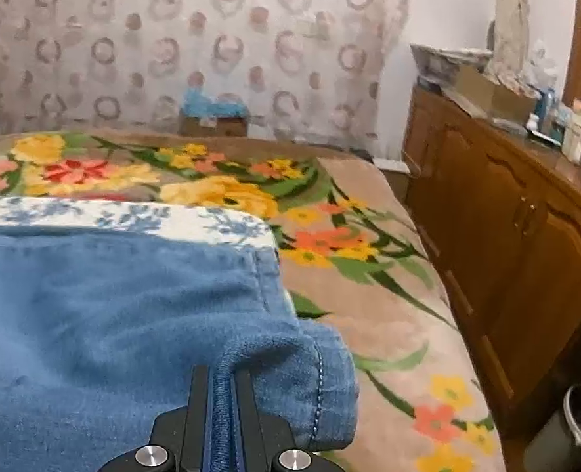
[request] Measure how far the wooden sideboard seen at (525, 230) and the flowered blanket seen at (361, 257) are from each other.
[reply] 65.1 cm
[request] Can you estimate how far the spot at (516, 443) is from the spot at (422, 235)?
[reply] Somewhere around 108.0 cm.
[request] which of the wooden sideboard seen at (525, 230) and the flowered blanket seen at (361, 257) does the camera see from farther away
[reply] Looks like the wooden sideboard.
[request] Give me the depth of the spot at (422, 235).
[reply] The depth is 190.1 cm.
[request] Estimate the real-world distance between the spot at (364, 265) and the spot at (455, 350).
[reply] About 26.8 cm, straight-line.
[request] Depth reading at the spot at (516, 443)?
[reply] 104.9 cm, roughly.
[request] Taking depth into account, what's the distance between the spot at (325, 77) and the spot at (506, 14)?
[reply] Somewhere around 99.5 cm.
